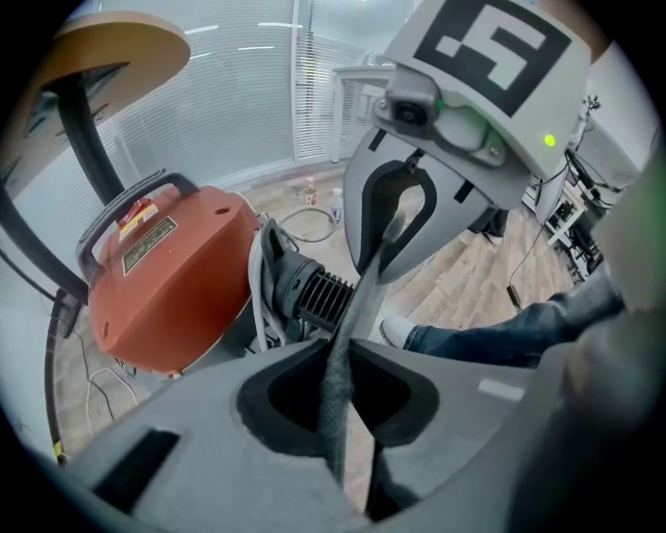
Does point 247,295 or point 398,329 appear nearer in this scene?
point 247,295

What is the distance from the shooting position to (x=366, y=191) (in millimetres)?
112

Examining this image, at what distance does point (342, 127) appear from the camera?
3.530 ft

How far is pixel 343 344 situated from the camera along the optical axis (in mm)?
104

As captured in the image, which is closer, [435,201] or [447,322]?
[435,201]

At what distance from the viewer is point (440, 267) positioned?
0.649 m

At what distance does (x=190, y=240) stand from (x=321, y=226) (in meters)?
0.683

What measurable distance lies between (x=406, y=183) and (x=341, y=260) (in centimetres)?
51.5

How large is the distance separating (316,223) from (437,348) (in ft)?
2.272

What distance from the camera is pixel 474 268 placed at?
0.663 metres

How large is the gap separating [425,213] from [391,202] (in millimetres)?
54

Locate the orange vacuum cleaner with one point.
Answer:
(167, 275)

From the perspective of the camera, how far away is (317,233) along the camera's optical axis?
0.720 metres

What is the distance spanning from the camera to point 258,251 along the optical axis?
11.9cm

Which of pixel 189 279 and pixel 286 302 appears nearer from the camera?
pixel 189 279

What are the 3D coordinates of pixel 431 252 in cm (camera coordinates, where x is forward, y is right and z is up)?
(10.1, 7.0, 0.8)

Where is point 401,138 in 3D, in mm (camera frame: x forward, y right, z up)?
(85, 47, 85)

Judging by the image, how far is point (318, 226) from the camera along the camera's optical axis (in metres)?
0.752

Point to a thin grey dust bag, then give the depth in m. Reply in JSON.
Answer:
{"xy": [362, 297], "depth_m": 0.114}
